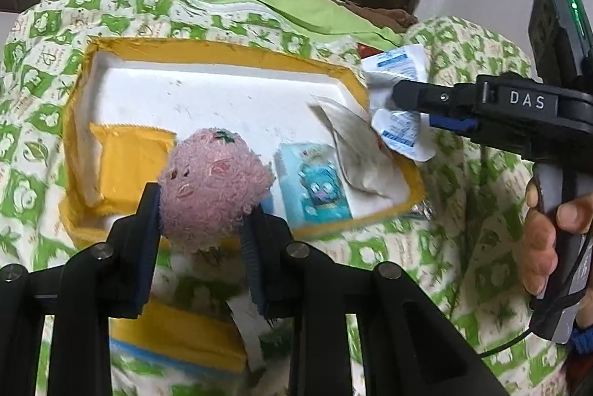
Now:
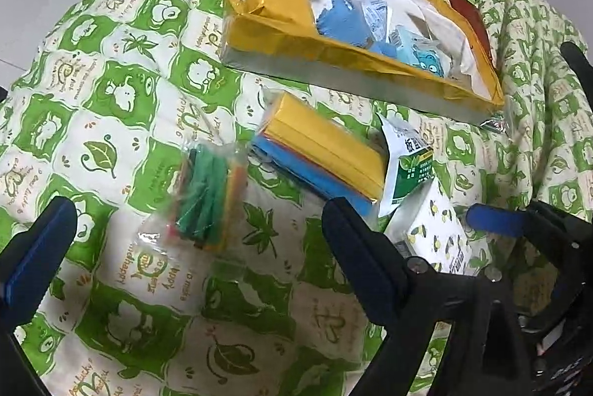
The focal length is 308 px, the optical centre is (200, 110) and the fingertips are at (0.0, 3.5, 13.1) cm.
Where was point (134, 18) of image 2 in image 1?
[1, 201]
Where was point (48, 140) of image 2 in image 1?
out of view
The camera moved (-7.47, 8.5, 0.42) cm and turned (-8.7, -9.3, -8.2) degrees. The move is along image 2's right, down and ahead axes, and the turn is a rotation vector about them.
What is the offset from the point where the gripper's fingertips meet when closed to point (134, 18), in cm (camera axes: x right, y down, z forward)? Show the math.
In image 1: (1, 201)
Lens distortion: too large to triangulate
Depth ~ 21.6 cm
Right of the camera ~ -4.8 cm
Down from the camera ~ -6.8 cm
From the fingertips = (right, down, depth) - fingertips = (-4.8, -6.8, 21.6) - (0.0, 3.5, 13.1) = (-4.8, -10.3, 8.5) cm
Between the fingers? no
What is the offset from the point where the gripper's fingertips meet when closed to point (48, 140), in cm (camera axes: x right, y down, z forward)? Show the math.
In image 1: out of view, so can't triangulate
Depth ~ 16.2 cm
Right of the camera ~ -8.7 cm
Down from the camera ~ 1.7 cm
From the fingertips = (right, down, depth) - fingertips = (-8.7, 1.7, 16.2) - (0.0, 3.5, 13.1) = (-8.7, -1.8, 3.1) cm
Between the fingers? no
